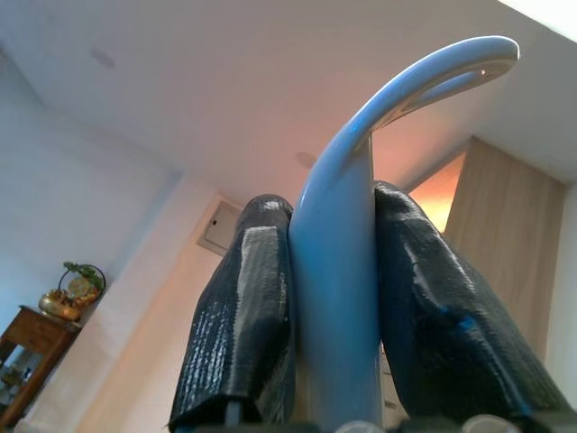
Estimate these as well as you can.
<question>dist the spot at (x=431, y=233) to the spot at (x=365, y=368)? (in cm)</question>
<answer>3.1 cm</answer>
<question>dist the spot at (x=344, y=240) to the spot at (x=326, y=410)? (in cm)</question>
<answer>3.8 cm</answer>
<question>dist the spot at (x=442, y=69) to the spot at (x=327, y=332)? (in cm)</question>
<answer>5.6 cm</answer>
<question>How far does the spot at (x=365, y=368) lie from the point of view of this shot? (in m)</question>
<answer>0.075 m</answer>
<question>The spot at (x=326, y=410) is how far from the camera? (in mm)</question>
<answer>78 mm</answer>
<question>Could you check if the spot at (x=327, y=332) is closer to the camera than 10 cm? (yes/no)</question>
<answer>yes</answer>
